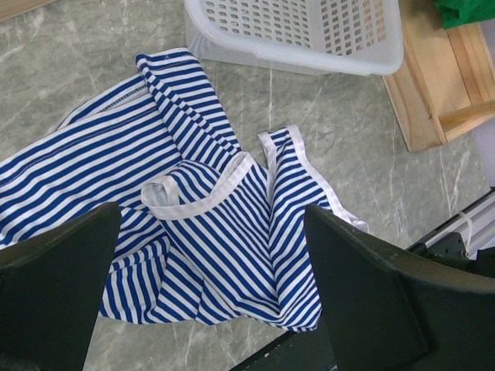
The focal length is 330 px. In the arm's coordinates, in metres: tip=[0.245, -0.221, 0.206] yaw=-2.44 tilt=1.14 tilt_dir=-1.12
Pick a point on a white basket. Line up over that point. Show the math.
White basket: pixel (297, 19)
Going straight down, the gripper lands at: (130, 222)
Gap right in the picture ≈ 0.203 m
Gap up in the picture ≈ 0.276 m
Picture right, in the arm's axes = (cos(yaw), sin(yaw)) = (cos(-2.44), sin(-2.44)) = (-0.764, -0.645)
Picture up, in the arm's axes = (-sin(yaw), cos(yaw)) = (0.645, -0.764)
Move = gap right · picture right + gap up · picture up = 0.203 · (-0.764, -0.645) + 0.276 · (0.645, -0.764) = (0.023, -0.342) m
Goal = tip + move = (0.245, -0.221) + (0.023, -0.342) = (0.268, -0.563) m
Length of the move = √(0.023² + (-0.342)²) = 0.343 m
Lined up before moving (within 0.02 m)? 0.343 ≥ 0.02, so no
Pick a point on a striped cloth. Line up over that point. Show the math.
Striped cloth: pixel (211, 252)
Going straight down, the gripper lands at: (130, 222)
Gap right in the picture ≈ 0.068 m
Gap up in the picture ≈ -0.026 m
Picture right, in the arm's axes = (cos(yaw), sin(yaw)) = (cos(-2.44), sin(-2.44)) = (-0.764, -0.645)
Picture up, in the arm's axes = (-sin(yaw), cos(yaw)) = (0.645, -0.764)
Move = gap right · picture right + gap up · picture up = 0.068 · (-0.764, -0.645) + (-0.026) · (0.645, -0.764) = (-0.069, -0.024) m
Goal = tip + move = (0.245, -0.221) + (-0.069, -0.024) = (0.176, -0.245) m
Length of the move = √((-0.069)² + (-0.024)²) = 0.073 m
Lined up before moving (within 0.02 m)? 0.073 ≥ 0.02, so no
